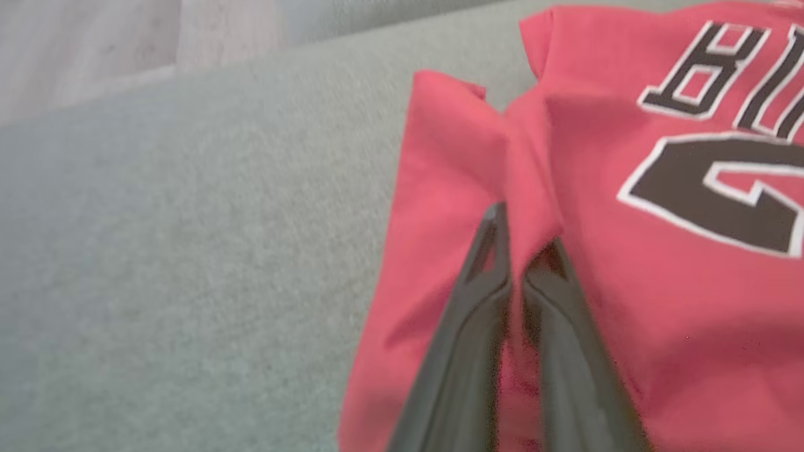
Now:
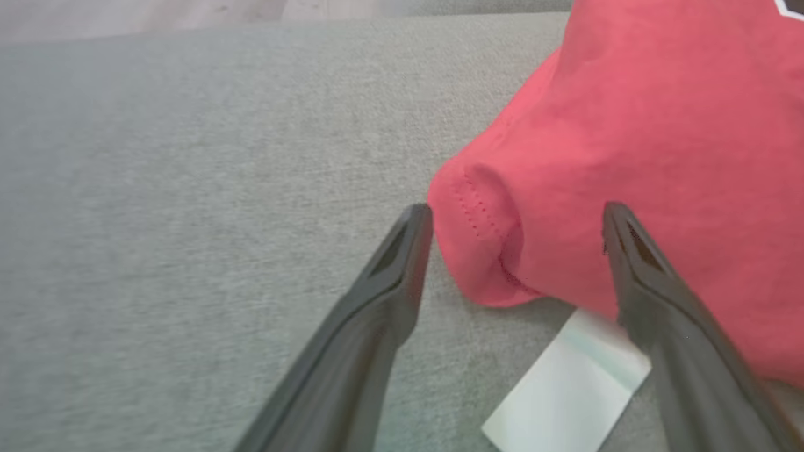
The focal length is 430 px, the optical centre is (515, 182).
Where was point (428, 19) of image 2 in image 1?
[314, 53]
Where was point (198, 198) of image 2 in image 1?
[60, 359]
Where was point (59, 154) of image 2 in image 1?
out of view
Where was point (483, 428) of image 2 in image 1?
out of view
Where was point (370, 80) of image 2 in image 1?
[250, 151]
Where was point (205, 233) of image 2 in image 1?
[73, 405]
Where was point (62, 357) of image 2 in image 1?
out of view
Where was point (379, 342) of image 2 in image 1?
on the gripper
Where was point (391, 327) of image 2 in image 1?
on the gripper
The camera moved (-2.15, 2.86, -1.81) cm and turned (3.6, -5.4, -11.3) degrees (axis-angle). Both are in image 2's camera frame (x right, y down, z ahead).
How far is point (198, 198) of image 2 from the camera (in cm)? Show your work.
In image 1: (60, 359)
Lens distortion: too large to triangulate
Estimated depth ≈ 14.9 cm
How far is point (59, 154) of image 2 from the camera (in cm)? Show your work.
In image 1: out of view, so can't triangulate
Estimated depth ≈ 16.1 cm
